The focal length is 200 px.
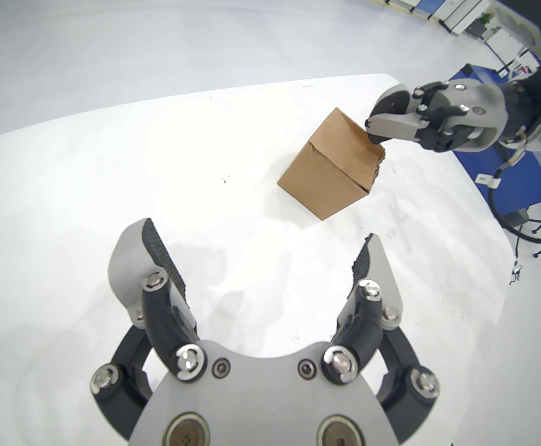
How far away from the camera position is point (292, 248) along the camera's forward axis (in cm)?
24.4

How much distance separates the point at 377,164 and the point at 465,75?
0.575 metres

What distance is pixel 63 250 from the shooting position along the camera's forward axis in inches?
6.49

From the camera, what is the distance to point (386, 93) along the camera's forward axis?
198 mm

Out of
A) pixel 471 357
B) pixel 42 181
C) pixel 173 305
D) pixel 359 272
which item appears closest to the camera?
pixel 173 305

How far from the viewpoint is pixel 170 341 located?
0.200 ft

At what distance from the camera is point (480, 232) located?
42.7 centimetres

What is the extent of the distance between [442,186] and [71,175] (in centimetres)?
63.4

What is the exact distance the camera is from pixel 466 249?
38.2cm

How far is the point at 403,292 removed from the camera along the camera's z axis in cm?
28.4

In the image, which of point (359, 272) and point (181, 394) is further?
point (359, 272)

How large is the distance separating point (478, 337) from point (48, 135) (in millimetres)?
666

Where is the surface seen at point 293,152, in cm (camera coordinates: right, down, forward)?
(4.5, -11.2, 29.9)

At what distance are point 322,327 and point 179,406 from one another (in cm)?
20.6

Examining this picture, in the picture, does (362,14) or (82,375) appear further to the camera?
(362,14)

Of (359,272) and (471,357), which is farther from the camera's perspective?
(471,357)

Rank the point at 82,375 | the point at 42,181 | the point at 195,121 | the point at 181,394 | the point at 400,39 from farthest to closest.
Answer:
1. the point at 400,39
2. the point at 195,121
3. the point at 42,181
4. the point at 82,375
5. the point at 181,394

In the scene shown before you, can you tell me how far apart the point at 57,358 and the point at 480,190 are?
871mm

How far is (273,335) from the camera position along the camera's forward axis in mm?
203

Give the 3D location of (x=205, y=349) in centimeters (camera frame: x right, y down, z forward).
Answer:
(-1.8, 3.8, 6.1)

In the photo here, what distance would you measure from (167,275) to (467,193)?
0.671 meters

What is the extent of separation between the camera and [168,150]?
0.230 metres

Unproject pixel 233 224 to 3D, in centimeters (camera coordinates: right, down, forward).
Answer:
(-3.3, -0.4, 22.8)
